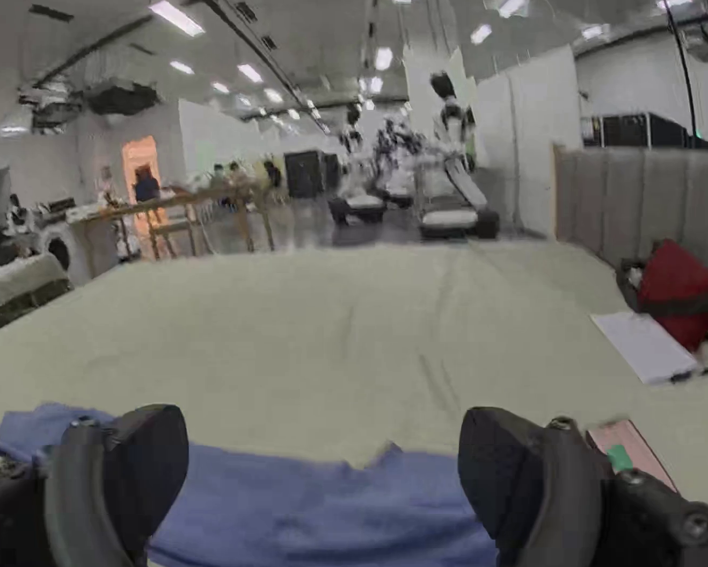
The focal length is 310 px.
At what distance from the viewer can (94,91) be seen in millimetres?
3956

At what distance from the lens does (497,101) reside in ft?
9.586

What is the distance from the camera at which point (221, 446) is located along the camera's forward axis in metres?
0.308

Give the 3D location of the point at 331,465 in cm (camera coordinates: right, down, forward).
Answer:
(-2.0, 19.6, 29.2)

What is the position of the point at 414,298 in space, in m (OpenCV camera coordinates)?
(0.138, 0.034, 0.685)

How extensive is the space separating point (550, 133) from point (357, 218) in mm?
2486

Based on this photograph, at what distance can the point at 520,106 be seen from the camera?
2544mm

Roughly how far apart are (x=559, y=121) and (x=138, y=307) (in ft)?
10.516

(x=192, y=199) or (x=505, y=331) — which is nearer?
(x=505, y=331)

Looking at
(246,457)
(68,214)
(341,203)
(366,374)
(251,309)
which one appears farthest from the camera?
(341,203)

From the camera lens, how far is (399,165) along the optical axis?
4.789 metres

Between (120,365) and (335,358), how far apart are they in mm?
414

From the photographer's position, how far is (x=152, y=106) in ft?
17.912

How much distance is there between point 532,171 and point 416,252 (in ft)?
8.256

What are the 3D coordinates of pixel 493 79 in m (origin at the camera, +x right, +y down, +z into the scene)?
(1.708, -2.353, 2.845)

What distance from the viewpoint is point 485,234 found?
2403 mm

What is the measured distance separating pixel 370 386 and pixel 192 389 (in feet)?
0.887

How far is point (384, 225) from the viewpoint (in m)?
3.892

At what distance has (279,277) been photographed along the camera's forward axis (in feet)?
2.942

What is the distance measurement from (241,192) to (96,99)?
616.1cm

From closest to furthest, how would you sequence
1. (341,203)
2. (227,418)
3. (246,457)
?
(246,457), (227,418), (341,203)

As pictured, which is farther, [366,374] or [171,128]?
[171,128]

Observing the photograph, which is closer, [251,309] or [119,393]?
[119,393]
